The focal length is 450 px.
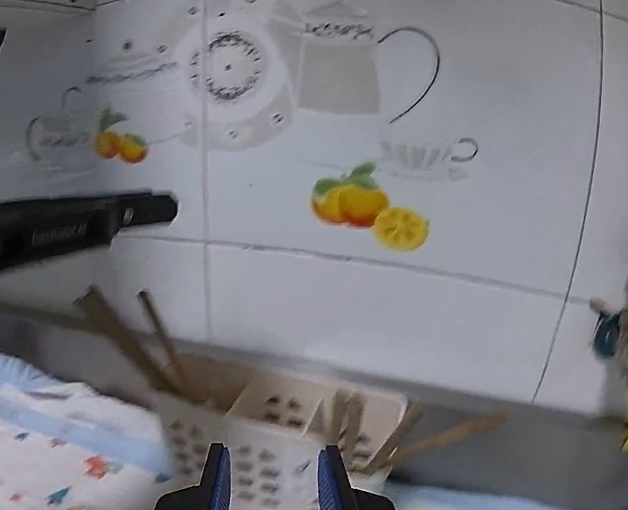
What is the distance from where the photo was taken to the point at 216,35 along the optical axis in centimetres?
35.4

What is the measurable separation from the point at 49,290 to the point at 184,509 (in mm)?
505

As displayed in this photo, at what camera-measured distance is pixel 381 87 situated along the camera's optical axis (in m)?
0.34

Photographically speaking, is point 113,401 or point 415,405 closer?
point 415,405

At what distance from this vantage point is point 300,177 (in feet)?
1.23

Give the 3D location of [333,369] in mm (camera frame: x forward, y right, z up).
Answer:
(418, 19, -108)

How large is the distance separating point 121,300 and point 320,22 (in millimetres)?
349

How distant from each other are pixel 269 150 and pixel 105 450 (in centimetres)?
35.6

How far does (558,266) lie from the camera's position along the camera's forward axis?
0.34 m

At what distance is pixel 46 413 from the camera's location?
0.46 metres

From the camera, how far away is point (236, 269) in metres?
0.41

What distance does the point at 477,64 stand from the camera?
31.4 centimetres

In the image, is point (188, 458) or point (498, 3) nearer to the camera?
point (498, 3)

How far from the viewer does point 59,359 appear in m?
0.48

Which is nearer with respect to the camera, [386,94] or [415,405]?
[386,94]

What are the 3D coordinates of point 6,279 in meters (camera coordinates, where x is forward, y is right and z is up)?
(0.504, -0.413, -0.014)

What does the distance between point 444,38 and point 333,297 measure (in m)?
0.24

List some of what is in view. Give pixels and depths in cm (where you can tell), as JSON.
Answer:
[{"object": "cloth", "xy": [38, 492], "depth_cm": 34.2}, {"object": "holder", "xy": [270, 425]}, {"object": "tiled wall", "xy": [343, 303], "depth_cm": 39.9}]
